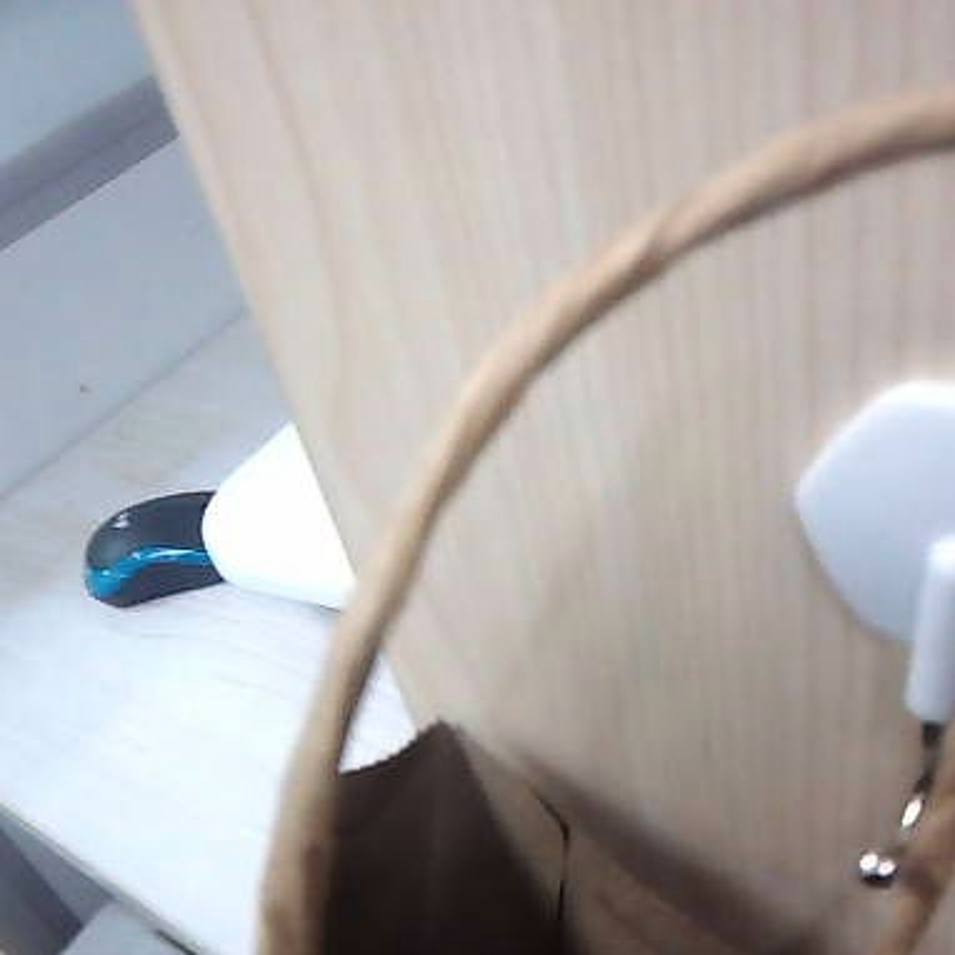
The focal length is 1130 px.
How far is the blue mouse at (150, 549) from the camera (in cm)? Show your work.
True size: about 4.9 cm
Opposite edges: (139, 503), (162, 592)
Apparent size = sqrt((162 - 139)^2 + (592 - 503)^2) = 92 px
Depth = focal length * true size / apparent size = 1130 * 4.9 / 92 = 60.2 cm
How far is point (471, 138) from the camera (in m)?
0.103
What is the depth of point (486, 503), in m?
0.142
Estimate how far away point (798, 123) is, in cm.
8.4
